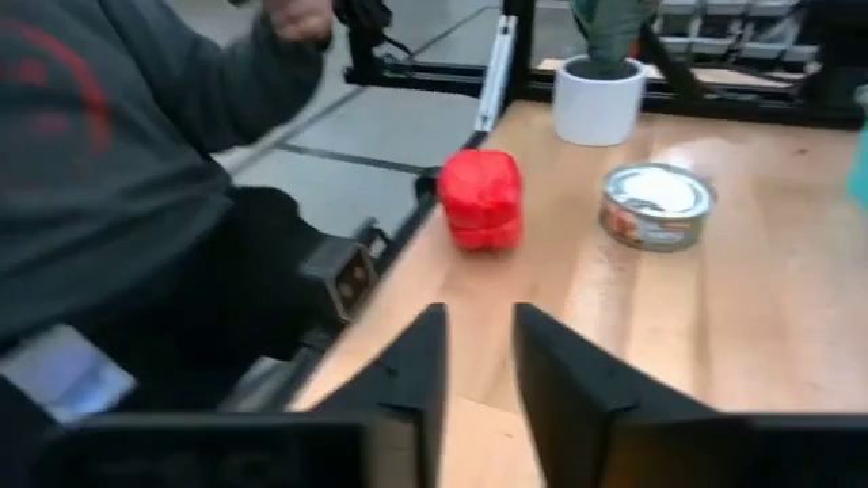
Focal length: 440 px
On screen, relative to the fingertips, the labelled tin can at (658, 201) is higher.
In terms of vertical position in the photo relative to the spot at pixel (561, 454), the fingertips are further up.
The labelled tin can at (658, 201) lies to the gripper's right.
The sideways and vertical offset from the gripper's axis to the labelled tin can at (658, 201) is 16.8 cm right and 3.3 cm down.
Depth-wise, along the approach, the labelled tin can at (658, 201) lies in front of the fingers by 24.5 cm.
